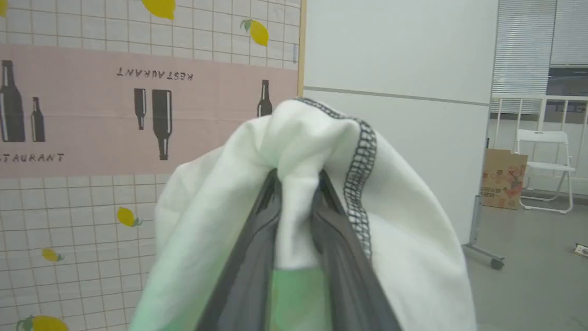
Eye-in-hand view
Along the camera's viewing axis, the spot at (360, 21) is 1018 mm out.
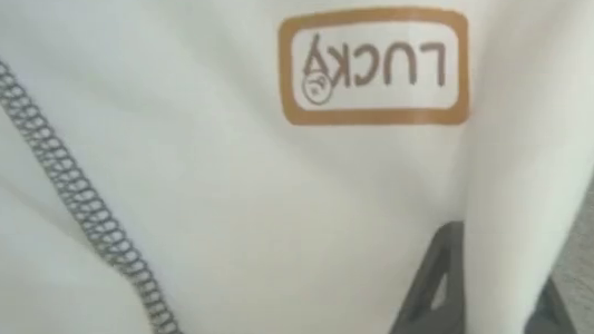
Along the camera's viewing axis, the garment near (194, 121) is 137 mm out.
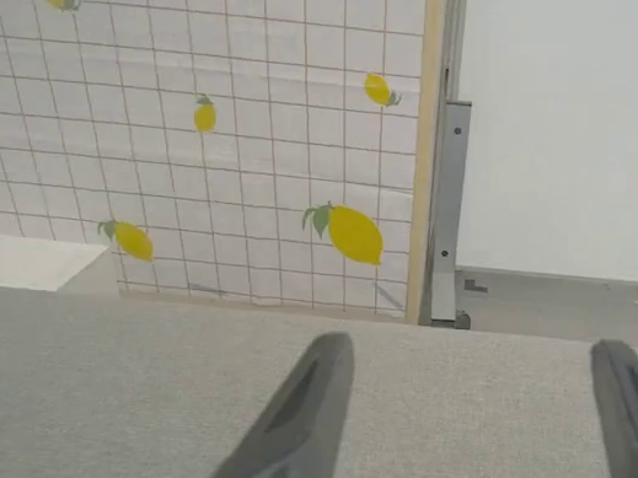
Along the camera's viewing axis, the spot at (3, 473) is 287 mm out.
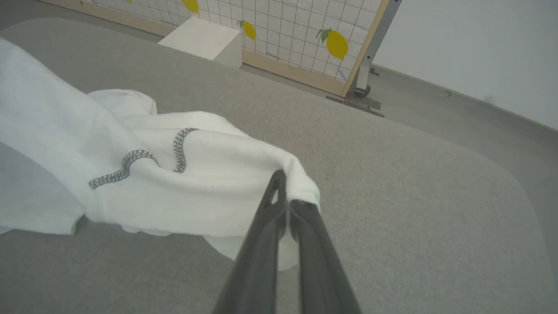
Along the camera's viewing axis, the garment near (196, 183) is 139 mm out.
